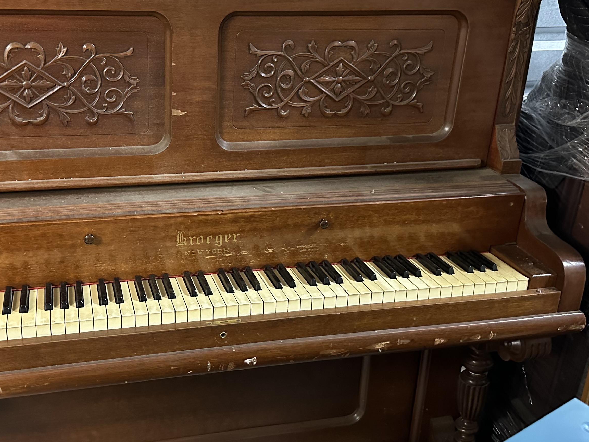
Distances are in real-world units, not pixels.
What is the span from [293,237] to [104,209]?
1.55 ft

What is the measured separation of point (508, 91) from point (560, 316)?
0.61 m

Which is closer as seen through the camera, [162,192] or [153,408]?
[162,192]

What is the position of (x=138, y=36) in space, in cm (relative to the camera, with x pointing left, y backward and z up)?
(36, -164, 43)

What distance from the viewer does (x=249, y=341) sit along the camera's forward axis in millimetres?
1669

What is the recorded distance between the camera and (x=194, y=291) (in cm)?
167

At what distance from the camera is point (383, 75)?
1.89 metres

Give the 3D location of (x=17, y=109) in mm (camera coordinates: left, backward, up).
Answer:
(639, -1607, 257)

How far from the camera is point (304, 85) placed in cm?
183

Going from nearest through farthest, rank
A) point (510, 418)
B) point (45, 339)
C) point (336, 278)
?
point (45, 339) → point (336, 278) → point (510, 418)

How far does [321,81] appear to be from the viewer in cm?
184

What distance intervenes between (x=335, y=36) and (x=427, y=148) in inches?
16.4

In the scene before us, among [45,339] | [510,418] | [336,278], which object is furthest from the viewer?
[510,418]

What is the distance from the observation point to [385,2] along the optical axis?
71.2 inches

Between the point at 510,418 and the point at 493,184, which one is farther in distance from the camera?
the point at 510,418

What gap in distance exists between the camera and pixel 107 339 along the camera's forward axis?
1.54 meters

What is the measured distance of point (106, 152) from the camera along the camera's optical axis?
171 cm

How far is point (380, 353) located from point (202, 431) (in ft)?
1.95

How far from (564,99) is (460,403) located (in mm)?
955

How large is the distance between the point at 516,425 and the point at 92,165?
1686 mm

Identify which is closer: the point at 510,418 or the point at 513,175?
the point at 513,175

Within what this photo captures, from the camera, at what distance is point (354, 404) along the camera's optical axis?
2353 mm

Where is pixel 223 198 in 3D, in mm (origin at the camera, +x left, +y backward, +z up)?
(173, -1737, 54)
